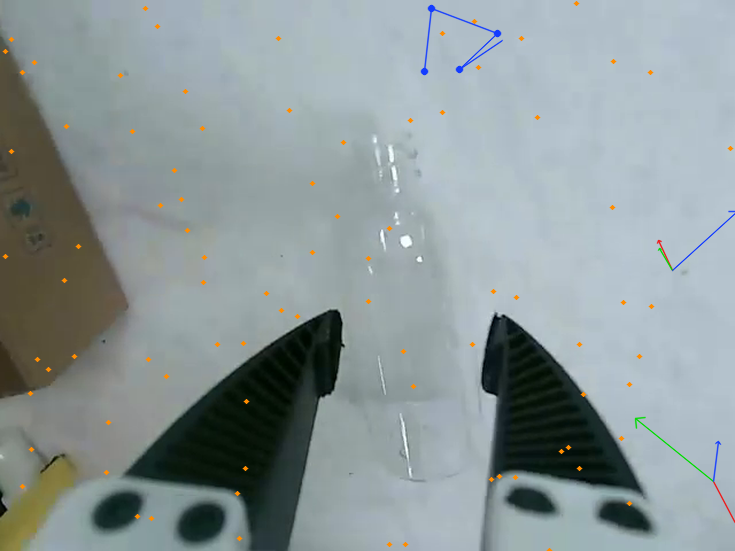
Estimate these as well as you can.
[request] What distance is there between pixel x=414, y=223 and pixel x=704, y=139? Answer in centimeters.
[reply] 9.4 cm
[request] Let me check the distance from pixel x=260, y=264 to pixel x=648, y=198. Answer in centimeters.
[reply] 13.3 cm
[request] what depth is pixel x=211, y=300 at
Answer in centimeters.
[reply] 19.2 cm
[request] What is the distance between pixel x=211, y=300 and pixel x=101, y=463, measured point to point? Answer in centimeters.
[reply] 10.2 cm
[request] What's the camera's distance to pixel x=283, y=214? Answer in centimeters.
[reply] 17.7 cm
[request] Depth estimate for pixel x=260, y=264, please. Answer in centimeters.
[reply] 18.5 cm
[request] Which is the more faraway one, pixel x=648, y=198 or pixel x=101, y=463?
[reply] Pixel x=101, y=463
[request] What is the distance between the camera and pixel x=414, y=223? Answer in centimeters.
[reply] 17.6 cm
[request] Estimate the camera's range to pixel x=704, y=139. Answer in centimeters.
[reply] 16.1 cm
